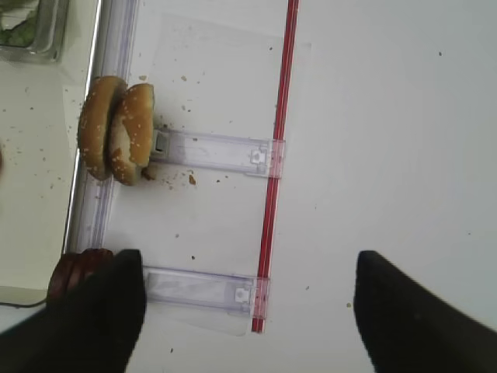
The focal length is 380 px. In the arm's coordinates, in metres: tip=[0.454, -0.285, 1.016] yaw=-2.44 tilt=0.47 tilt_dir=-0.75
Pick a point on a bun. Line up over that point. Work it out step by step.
Bun: at (106, 92)
Spot straight below the gripper: (263, 231)
Gap right in the picture ≈ -0.120 m
Gap up in the picture ≈ 0.109 m
Picture right, in the arm's axes = (cos(yaw), sin(yaw)) = (cos(-2.44), sin(-2.44)) = (-0.764, -0.645)
Picture up, in the arm's axes = (-sin(yaw), cos(yaw)) = (0.645, -0.764)
Move = gap right · picture right + gap up · picture up = -0.120 · (-0.764, -0.645) + 0.109 · (0.645, -0.764) = (0.162, -0.006) m
Target = tip + move = (0.454, -0.285) + (0.162, -0.006) = (0.616, -0.291) m
Length of the move = √(0.162² + (-0.006)²) = 0.162 m
Lined up before the move (within 0.02 m)? 0.162 ≥ 0.02, so no
